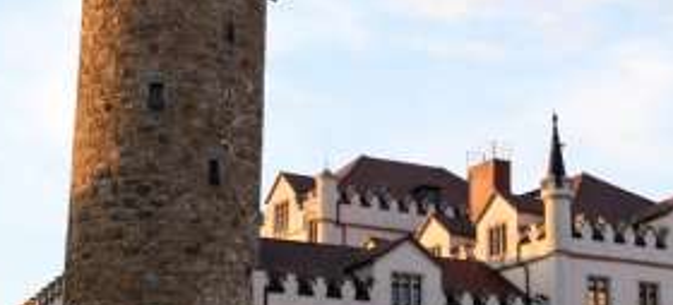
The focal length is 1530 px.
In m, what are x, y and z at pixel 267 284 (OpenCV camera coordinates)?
(-1.91, 3.70, 43.14)

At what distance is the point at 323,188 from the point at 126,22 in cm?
1808

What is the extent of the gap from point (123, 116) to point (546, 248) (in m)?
15.3

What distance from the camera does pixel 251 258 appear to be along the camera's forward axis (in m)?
41.1

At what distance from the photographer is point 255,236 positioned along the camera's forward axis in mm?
41404

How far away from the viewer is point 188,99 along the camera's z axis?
132ft

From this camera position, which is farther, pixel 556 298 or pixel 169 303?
pixel 556 298

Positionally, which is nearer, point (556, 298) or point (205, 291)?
point (205, 291)

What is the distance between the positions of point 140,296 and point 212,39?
280 inches

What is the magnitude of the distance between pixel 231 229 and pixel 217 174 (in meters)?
1.48

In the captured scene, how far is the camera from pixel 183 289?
3904 cm

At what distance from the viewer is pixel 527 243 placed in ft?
164

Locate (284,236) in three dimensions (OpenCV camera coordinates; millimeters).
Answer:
(-2043, 3338, 61103)

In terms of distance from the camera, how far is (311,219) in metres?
57.8

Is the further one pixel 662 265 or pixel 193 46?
pixel 662 265

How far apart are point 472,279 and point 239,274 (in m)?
11.2

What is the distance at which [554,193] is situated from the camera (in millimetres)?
48323

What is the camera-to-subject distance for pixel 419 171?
63710mm

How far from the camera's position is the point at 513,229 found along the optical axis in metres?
51.6

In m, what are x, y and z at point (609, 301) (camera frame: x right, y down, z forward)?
(8.67, 4.74, 48.44)

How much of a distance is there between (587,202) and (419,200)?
932 centimetres
